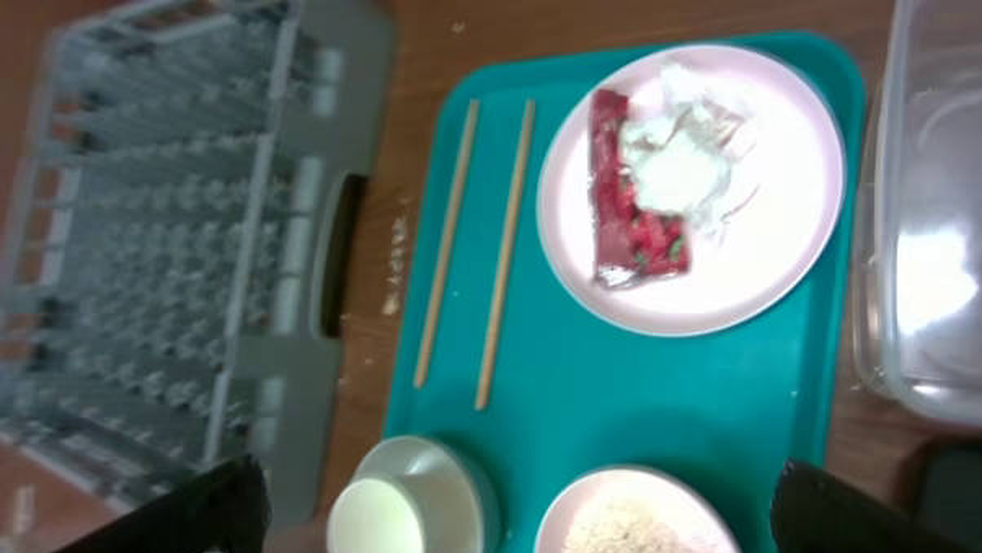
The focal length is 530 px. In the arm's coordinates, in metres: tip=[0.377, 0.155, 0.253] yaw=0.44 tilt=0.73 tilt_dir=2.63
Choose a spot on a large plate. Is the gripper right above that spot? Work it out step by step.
Large plate: pixel (747, 268)
Spot straight below the gripper: (716, 406)
Offset right in the picture ≈ 0.023 m
Offset up in the picture ≈ 0.081 m
Picture right, in the arm's axes = (cos(yaw), sin(yaw)) = (cos(0.44), sin(0.44)) = (0.905, 0.426)
Picture up, in the arm's axes = (-sin(yaw), cos(yaw)) = (-0.426, 0.905)
Move = offset right × picture right + offset up × picture up = 0.023 × (0.905, 0.426) + 0.081 × (-0.426, 0.905) = (-0.014, 0.083) m
Goal = tip + move = (0.377, 0.155) + (-0.014, 0.083) = (0.363, 0.238) m
Length of the move = √((-0.014)² + 0.083²) = 0.084 m
Lined up (within 0.02 m)? 0.084 ≥ 0.02, so no
